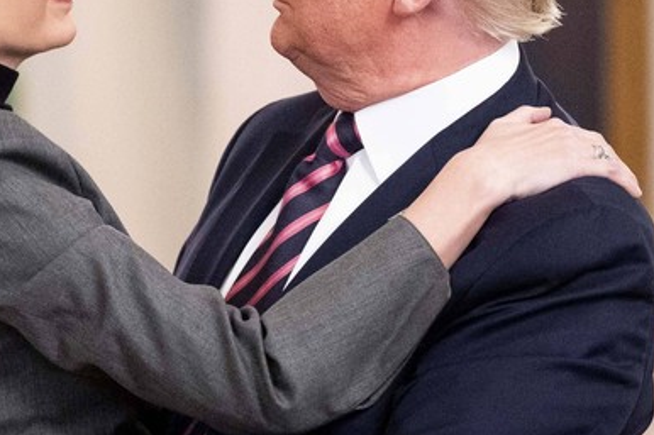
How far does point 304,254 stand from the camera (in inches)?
186

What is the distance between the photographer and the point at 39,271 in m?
4.22

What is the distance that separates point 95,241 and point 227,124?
25.3 feet

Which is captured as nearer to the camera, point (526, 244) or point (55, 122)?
point (526, 244)

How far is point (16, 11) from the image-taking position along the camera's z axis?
4602 millimetres

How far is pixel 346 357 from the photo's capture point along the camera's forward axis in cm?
425

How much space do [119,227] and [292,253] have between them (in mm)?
312

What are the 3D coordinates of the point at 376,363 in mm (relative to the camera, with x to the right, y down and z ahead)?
(54, 159, 4318)

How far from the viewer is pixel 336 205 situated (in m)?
4.82

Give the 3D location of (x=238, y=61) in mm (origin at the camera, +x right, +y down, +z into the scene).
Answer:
(-268, -470, 11923)

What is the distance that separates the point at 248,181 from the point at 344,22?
47 cm

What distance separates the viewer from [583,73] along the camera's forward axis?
11.5 m

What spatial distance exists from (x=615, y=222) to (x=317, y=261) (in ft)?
1.30

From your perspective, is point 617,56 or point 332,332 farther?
point 617,56

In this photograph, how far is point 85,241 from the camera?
4225 mm

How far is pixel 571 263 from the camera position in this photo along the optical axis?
4398 mm

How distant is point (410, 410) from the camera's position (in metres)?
4.37

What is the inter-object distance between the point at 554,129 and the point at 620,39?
6.87 meters

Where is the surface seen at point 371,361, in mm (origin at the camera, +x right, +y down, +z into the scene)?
(49, 156, 4302)

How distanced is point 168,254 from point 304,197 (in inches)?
309
